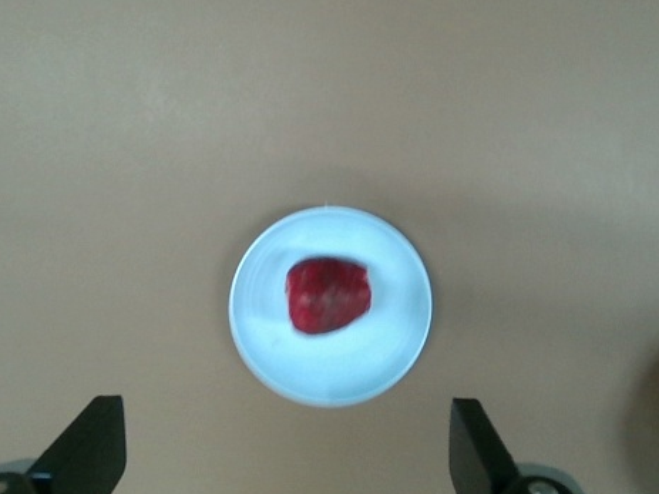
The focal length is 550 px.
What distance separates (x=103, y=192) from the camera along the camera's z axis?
549 millimetres

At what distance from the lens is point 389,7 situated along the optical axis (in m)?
0.524

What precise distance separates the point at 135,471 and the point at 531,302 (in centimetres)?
45.8

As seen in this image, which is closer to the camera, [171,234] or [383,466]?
[171,234]

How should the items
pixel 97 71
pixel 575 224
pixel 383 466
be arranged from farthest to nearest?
pixel 383 466, pixel 575 224, pixel 97 71

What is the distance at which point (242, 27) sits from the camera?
0.524m

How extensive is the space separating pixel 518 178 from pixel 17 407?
57.5 centimetres

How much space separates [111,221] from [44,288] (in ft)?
0.330

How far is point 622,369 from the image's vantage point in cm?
59.0

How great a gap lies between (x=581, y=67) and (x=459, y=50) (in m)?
0.123

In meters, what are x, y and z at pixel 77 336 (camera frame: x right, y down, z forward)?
(-0.263, 0.093, 0.573)

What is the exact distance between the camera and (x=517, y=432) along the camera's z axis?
1.967ft

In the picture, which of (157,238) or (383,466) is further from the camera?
(383,466)

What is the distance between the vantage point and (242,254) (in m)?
0.562

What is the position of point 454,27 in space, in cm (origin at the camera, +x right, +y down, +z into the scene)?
(12.2, -21.4, 52.8)

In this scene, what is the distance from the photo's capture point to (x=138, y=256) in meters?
0.560

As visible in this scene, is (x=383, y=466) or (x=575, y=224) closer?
(x=575, y=224)

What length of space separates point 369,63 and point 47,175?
13.38 inches

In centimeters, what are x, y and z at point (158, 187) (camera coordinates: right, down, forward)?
(-17.1, -6.0, 54.9)

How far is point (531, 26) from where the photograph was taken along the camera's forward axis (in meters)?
0.529

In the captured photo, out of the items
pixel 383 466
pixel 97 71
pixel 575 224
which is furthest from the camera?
pixel 383 466

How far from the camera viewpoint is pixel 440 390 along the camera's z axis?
1.936ft

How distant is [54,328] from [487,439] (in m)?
0.548
